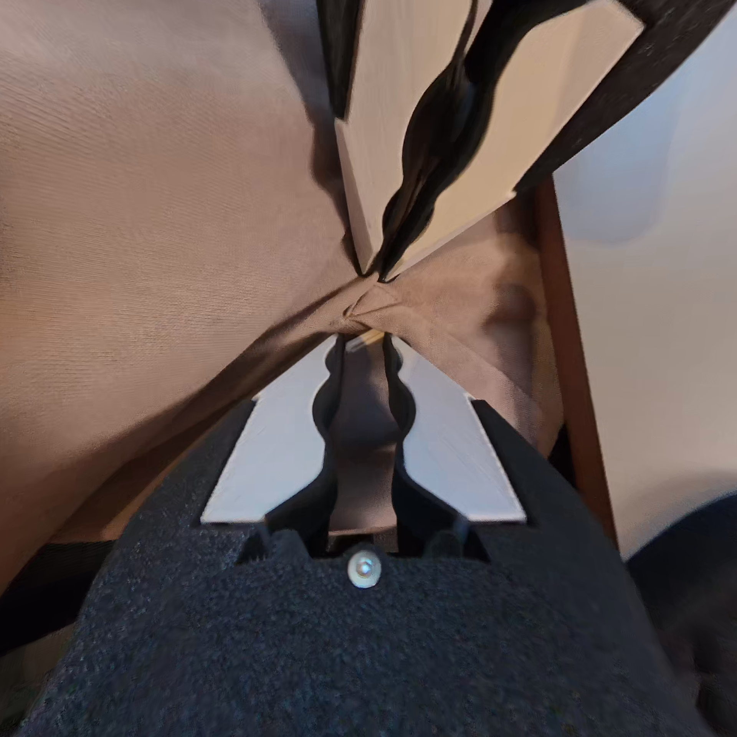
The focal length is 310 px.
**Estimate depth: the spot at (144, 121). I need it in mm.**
77

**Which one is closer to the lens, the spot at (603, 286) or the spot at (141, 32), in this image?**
spot at (141, 32)

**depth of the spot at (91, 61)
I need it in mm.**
70

